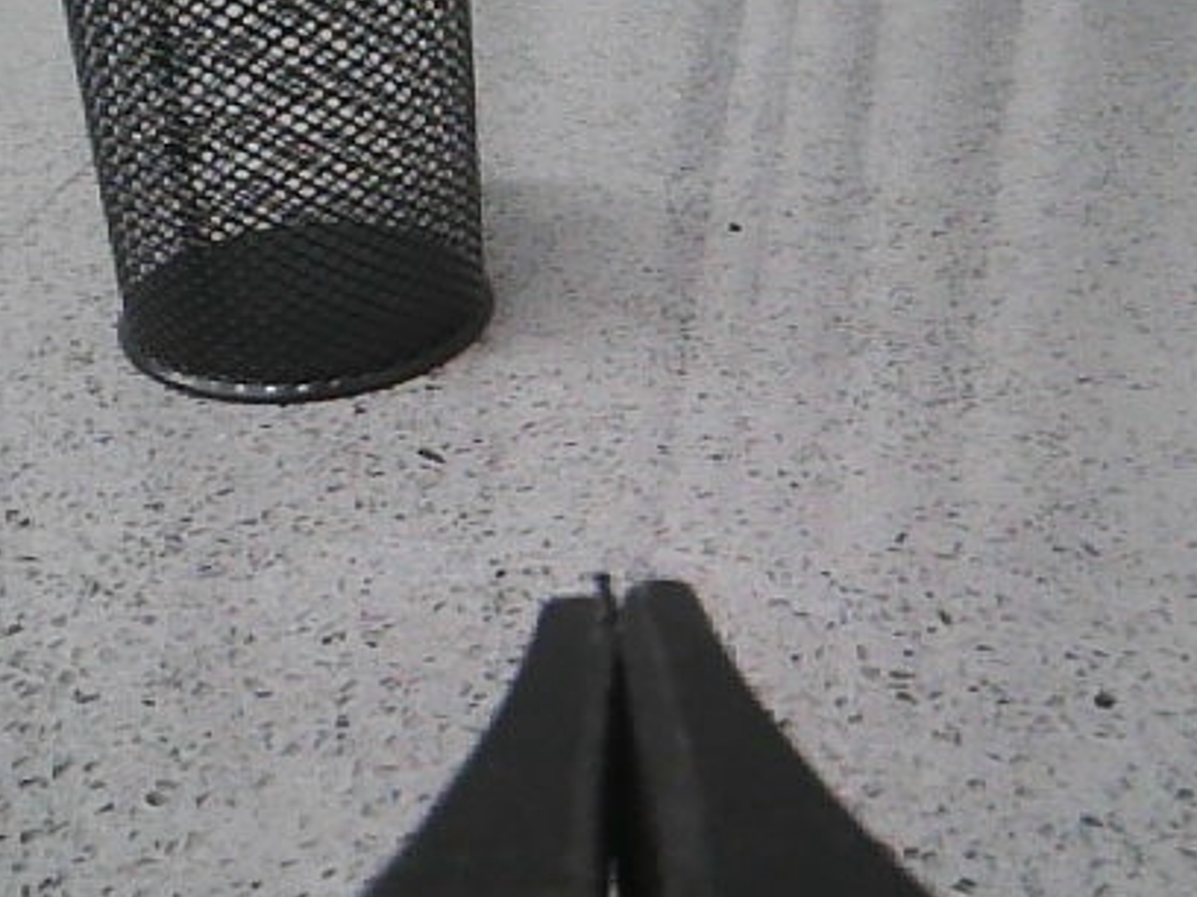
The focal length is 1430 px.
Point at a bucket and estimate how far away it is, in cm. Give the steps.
Location: (265, 115)
Opposite edges: (85, 122), (475, 114)
Size in the image = √((475 - 85)² + (122 - 114)²) = 390 px
True size ≈ 7.5 cm
Distance = focal length × true size / size in the image = 1430 × 7.5 / 390 = 27.5 cm
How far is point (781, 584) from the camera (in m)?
0.241
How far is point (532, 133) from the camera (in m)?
0.426
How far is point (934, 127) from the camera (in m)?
0.428
